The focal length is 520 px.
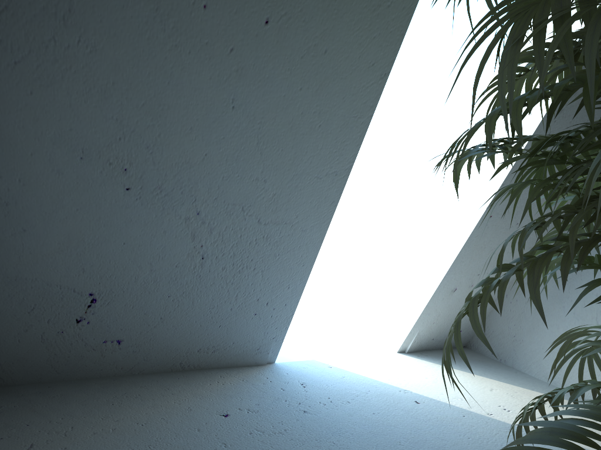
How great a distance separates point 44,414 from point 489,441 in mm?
1503

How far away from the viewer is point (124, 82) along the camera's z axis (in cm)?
134

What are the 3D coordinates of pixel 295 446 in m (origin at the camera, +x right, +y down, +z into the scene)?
(-0.02, 0.70, 1.64)

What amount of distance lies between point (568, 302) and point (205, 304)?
1.54 m

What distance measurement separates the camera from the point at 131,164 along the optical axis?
151cm

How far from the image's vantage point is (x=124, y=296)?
1.86m

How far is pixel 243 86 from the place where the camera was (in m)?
1.44

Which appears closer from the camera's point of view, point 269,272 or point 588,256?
point 588,256

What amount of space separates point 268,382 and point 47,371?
0.86 m

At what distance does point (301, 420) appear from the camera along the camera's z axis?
1.82 m

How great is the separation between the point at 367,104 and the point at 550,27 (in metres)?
0.78

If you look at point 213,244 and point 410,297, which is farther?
point 410,297

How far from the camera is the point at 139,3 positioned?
123 centimetres

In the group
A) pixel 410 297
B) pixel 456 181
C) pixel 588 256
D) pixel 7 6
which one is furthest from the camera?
pixel 410 297

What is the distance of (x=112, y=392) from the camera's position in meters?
1.98

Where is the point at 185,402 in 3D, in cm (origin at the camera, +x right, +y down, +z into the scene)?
(-43, 66, 193)

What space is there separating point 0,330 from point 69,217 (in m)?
0.57

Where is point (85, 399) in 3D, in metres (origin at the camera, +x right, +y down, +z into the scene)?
(-0.79, 0.64, 1.91)

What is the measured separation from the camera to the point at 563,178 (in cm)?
65

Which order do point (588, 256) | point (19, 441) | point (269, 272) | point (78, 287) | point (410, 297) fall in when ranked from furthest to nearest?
point (410, 297) > point (269, 272) > point (78, 287) > point (19, 441) > point (588, 256)

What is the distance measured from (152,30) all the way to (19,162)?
520 mm

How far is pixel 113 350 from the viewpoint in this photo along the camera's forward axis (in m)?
2.04

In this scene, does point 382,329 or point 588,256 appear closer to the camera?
point 588,256
